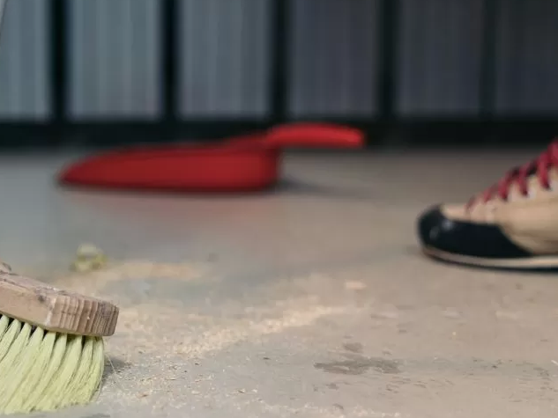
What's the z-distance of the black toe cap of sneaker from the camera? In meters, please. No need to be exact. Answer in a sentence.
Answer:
The depth at the black toe cap of sneaker is 1.30 meters.
